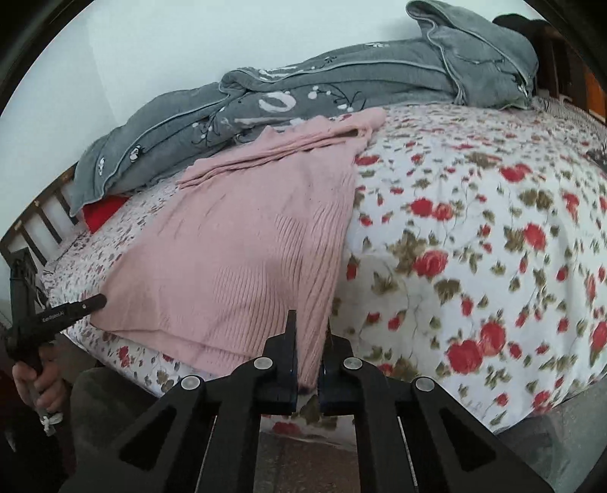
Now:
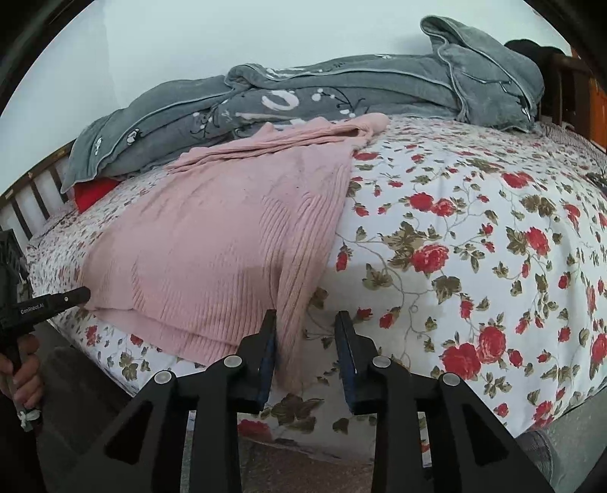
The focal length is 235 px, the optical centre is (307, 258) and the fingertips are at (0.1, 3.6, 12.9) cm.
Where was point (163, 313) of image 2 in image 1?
[188, 331]
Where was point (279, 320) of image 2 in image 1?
[300, 331]
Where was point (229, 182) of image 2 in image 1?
[240, 197]
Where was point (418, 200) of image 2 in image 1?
[418, 206]
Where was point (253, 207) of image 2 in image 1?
[267, 221]
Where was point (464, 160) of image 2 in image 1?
[462, 157]
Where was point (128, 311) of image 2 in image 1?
[155, 331]
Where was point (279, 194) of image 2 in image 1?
[289, 207]
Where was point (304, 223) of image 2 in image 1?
[316, 237]
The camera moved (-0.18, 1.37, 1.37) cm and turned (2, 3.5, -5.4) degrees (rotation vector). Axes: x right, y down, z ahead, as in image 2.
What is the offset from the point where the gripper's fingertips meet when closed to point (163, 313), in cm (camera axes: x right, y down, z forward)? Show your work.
In image 1: (188, 331)
Lens distortion: large, but it has little effect on this depth
Without the rotation = (188, 331) rotated by (-2, -3.5, 5.4) degrees = (161, 330)
Parallax in y = 330 - 313 = 17 px
Pixels from centre = 330 - 258 = 72 px
Depth = (focal length * move down - pixels from centre * move ahead) / parallax = (235 * 1.37 - 72 * 1.37) / 17 = (321.95 - 98.64) / 17 = 223.31 / 17 = 13.1 cm
Right of the camera: about -9.5 cm
Down from the camera: about 3.6 cm
From the fingertips = (right, down, depth) - fingertips = (-9.5, 3.6, 13.1) - (0.1, 3.6, 12.9) = (-9.6, 0.0, 0.2) cm
Is that point where the fingertips would close? no
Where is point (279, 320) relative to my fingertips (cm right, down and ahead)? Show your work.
In image 1: (300, 331)
Lens distortion: small
Without the rotation = (300, 331) rotated by (-2, -3.5, 5.4) degrees = (278, 339)
Parallax in y = 339 - 320 = 19 px
Pixels from centre = 339 - 258 = 81 px
Depth = (focal length * move down - pixels from centre * move ahead) / parallax = (235 * 1.37 - 81 * 1.37) / 19 = (321.95 - 110.97) / 19 = 210.98 / 19 = 11.1 cm
Right of the camera = (x - centre x) * depth / focal length = (279 - 307) * 11.1 / 235 = -1.3 cm
Down from the camera = (y - centre y) * depth / focal length = (320 - 258) * 11.1 / 235 = 2.9 cm
From the fingertips = (right, down, depth) - fingertips = (-1.3, 2.9, 11.1) - (0.1, 3.6, 12.9) = (-1.4, -0.7, -1.8) cm
Is that point where the fingertips would close? maybe
